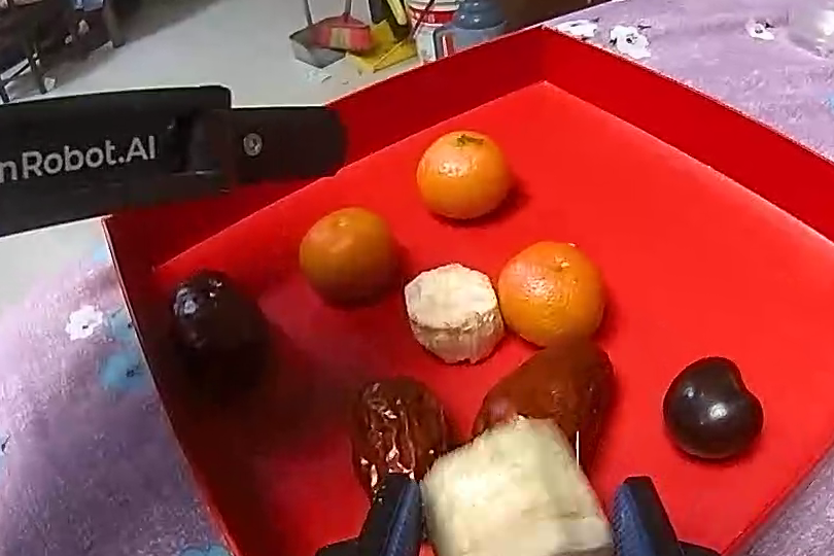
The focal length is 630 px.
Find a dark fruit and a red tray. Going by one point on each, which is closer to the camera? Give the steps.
Dark fruit: pixel (713, 418), depth: about 16.0 cm
Red tray: pixel (718, 233), depth: about 23.4 cm
Depths: 16.0 < 23.4
Closer: dark fruit
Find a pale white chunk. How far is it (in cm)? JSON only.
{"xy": [512, 511], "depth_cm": 11.4}
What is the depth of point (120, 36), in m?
2.65
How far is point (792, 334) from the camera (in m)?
0.20
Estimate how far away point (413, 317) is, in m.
0.19
